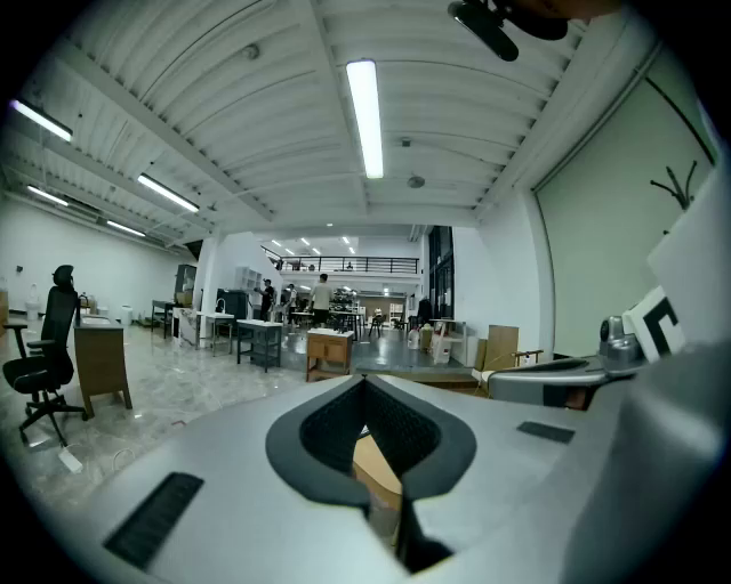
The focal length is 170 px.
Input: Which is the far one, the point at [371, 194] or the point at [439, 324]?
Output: From the camera's viewpoint, the farther of the point at [371, 194] and the point at [439, 324] is the point at [439, 324].
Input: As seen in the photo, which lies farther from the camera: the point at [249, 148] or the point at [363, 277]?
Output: Measured from the camera, the farther of the point at [249, 148] and the point at [363, 277] is the point at [363, 277].
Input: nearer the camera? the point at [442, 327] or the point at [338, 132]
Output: Of the point at [442, 327] and the point at [338, 132], the camera is closer to the point at [338, 132].
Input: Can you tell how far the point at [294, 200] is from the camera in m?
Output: The point at [294, 200] appears at a camera distance of 2.63 meters.
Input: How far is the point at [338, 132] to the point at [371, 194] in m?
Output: A straight line from the point at [338, 132] to the point at [371, 194] would be 1.24 meters long.
